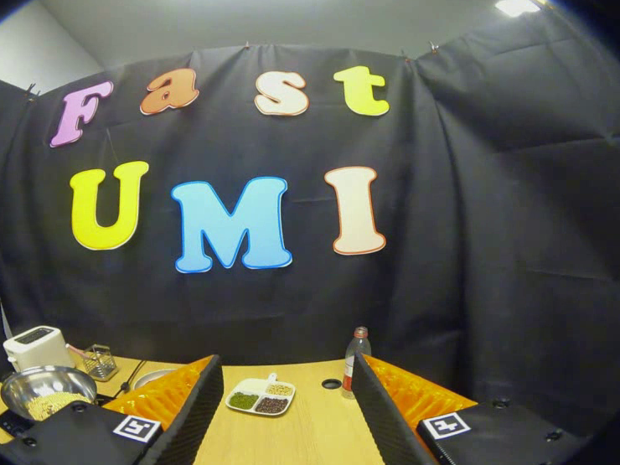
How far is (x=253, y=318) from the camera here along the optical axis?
75.7cm

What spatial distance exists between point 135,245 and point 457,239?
101.0 centimetres

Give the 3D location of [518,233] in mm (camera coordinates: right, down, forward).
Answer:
(576, -8, 577)

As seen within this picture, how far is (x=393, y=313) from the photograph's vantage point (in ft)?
2.668

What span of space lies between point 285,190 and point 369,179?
0.878 ft

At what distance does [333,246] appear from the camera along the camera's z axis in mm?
803

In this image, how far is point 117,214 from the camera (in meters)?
0.688

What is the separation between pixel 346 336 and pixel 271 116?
32.99 inches

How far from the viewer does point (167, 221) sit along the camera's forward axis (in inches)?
28.41

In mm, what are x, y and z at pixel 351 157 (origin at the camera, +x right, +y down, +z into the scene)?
(136, -275, 826)

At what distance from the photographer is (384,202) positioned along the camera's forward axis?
0.832 metres

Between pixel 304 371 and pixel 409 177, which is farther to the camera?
pixel 409 177

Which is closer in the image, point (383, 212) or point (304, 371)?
point (304, 371)

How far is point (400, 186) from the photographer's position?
84.5cm

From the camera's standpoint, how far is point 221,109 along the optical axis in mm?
760

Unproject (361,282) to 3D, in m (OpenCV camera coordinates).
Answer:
(0.163, 0.176, 0.814)

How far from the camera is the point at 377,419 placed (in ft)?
0.304

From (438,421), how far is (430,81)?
1177 mm

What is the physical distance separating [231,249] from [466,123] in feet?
2.936

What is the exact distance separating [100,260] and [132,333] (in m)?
0.291
